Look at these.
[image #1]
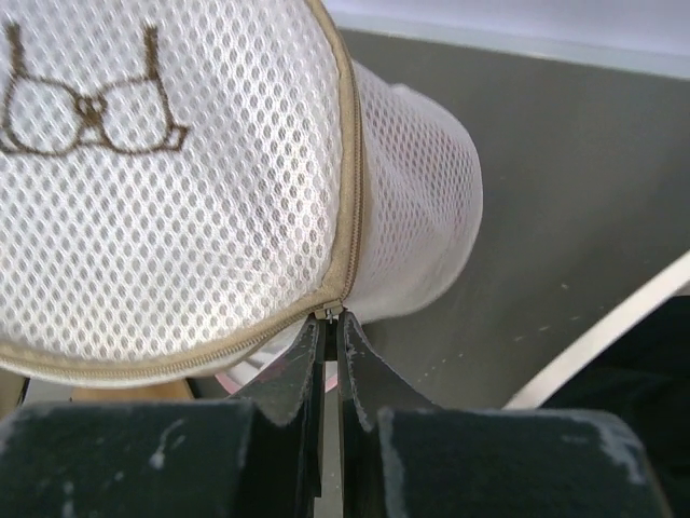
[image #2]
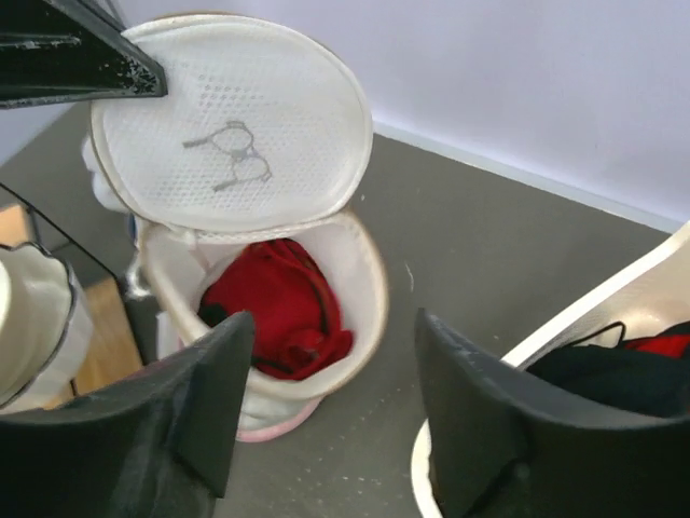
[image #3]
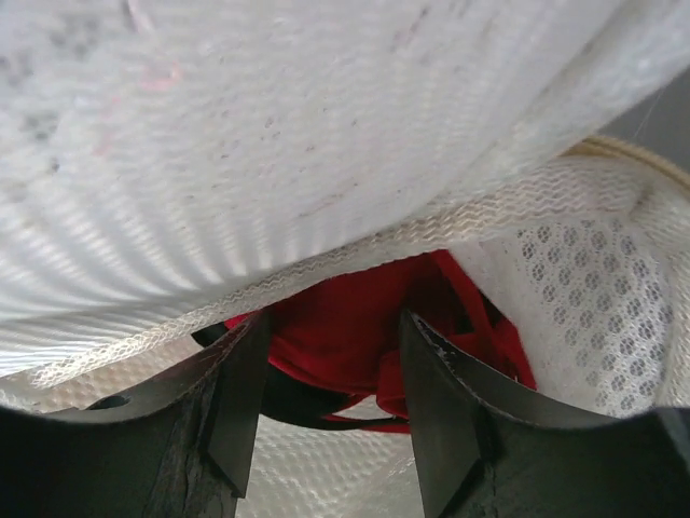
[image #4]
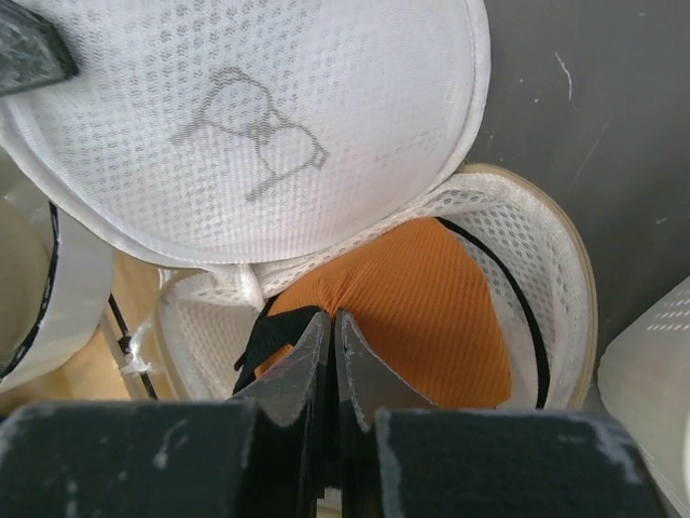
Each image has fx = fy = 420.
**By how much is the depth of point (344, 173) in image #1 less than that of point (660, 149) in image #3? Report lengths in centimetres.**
3.1

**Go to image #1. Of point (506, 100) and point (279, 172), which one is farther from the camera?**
point (506, 100)

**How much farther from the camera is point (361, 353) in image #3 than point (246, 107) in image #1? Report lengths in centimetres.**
2.4

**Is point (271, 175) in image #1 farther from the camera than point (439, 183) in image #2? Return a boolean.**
False

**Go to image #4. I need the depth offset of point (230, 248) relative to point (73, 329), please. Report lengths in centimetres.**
-2.8

